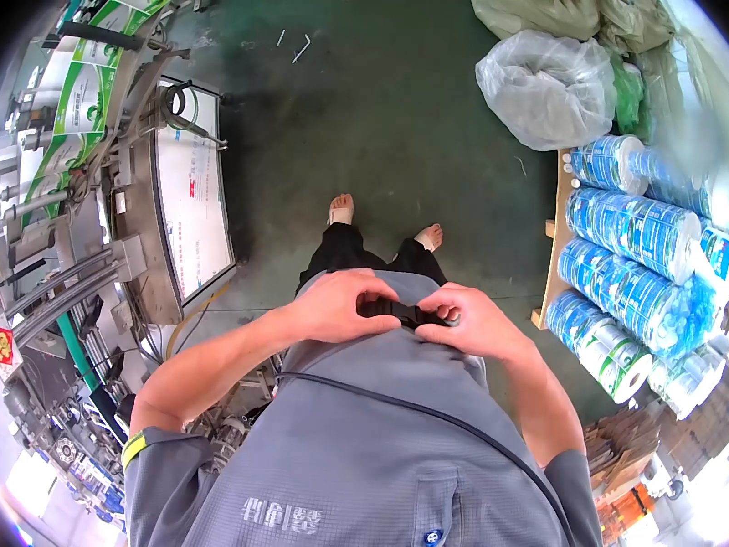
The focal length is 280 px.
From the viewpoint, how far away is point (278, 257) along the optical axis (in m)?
1.462

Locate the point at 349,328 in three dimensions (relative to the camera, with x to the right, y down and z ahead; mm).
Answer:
(-17, 63, 315)

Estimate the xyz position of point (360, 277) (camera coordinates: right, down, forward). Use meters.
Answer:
(-0.005, 0.005, 0.343)

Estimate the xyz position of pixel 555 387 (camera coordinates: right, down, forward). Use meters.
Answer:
(0.249, 0.146, 0.282)

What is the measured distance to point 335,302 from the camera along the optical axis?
32.1 centimetres

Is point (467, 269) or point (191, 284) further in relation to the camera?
point (467, 269)

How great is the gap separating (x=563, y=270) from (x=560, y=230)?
22.4cm

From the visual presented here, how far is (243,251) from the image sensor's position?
147.8cm

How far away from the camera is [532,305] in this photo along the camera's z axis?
152.8cm

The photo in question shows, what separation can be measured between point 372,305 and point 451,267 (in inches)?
48.06

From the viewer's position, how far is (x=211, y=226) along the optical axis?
3.672ft

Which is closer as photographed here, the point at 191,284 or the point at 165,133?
the point at 165,133

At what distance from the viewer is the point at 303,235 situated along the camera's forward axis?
1.441 meters

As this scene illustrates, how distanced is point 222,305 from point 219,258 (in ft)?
1.669

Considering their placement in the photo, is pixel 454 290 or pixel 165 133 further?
pixel 165 133

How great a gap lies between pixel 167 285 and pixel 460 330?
0.958 m

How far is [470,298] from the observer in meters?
0.327

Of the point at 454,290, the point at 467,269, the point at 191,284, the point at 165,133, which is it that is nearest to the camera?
the point at 454,290

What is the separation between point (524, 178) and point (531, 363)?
1.317m

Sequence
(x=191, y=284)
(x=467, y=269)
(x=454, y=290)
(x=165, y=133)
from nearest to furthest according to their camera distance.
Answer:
(x=454, y=290), (x=165, y=133), (x=191, y=284), (x=467, y=269)

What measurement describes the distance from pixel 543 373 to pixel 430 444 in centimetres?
21.2

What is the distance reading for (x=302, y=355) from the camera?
354 mm

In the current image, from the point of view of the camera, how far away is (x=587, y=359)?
102.0 centimetres
